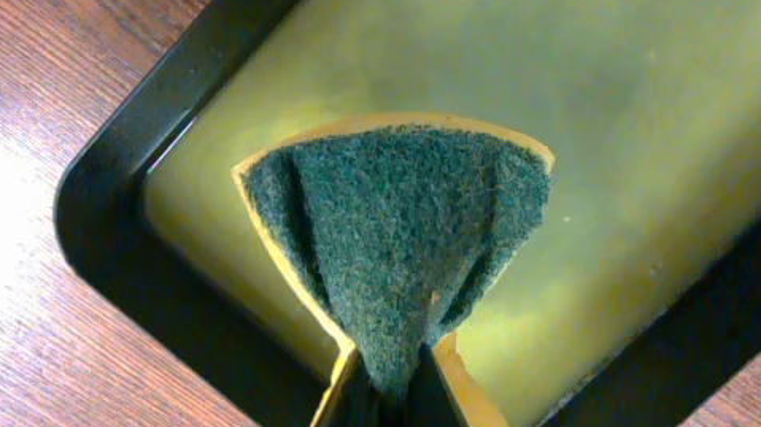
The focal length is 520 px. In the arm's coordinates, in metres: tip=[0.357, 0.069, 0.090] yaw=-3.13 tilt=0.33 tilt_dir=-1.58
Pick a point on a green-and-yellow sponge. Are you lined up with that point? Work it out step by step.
Green-and-yellow sponge: at (396, 224)
Where the gripper would land: (392, 249)
Error right in the image: about 0.000 m
Error up in the image: about 0.029 m
Image right, in the arm's axes = (cos(yaw), sin(yaw)) = (cos(-3.13), sin(-3.13)) = (-1.000, -0.012)
Image up, in the arm's axes = (-sin(yaw), cos(yaw)) = (0.012, -1.000)
Move = error right * image right + error up * image up = 0.000 * (-1.000, -0.012) + 0.029 * (0.012, -1.000) = (0.000, -0.029) m
Goal = tip + move = (0.357, 0.069) + (0.000, -0.029) = (0.357, 0.040) m
Length of the move = sqrt(0.000^2 + (-0.029)^2) = 0.029 m
Lined up (within 0.02 m)? 0.029 >= 0.02, so no
